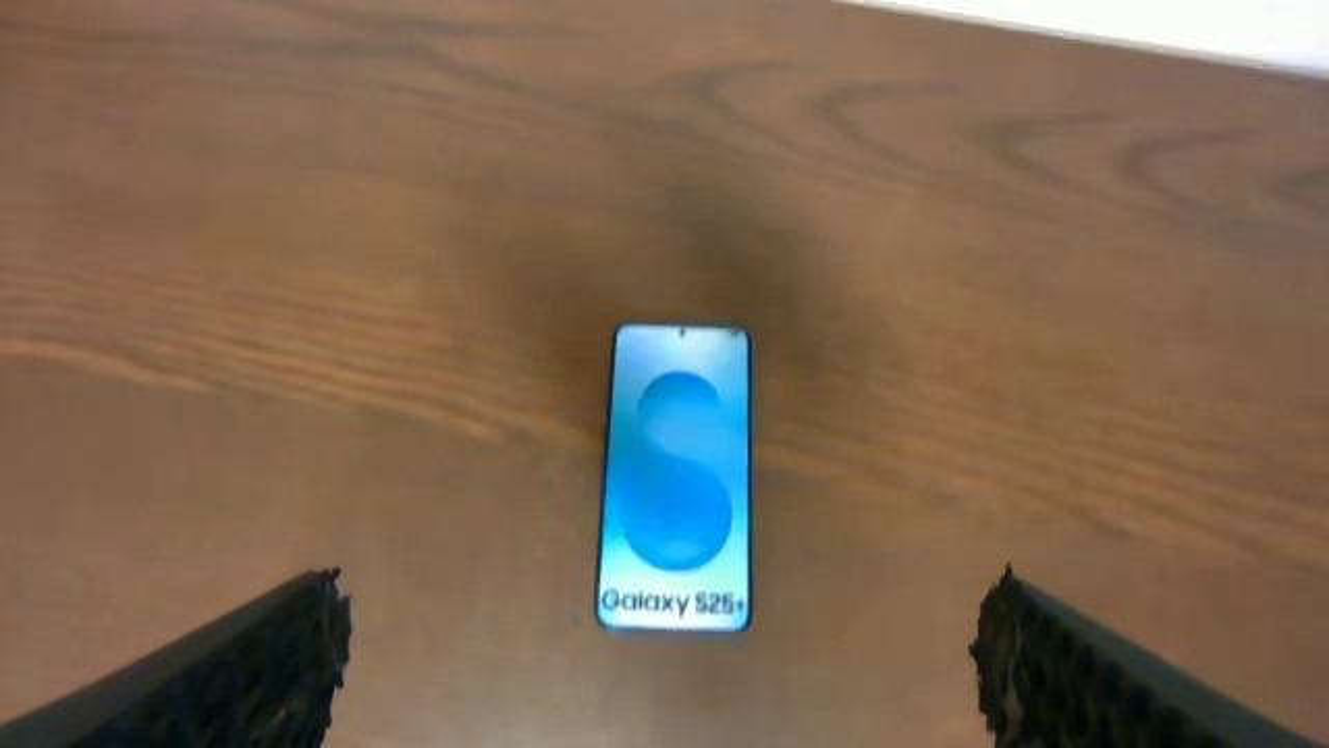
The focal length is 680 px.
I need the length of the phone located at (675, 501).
It measures roughly 15.5 centimeters.

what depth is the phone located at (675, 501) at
About 33.7 centimeters from the camera.

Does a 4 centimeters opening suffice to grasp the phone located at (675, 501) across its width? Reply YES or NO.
NO

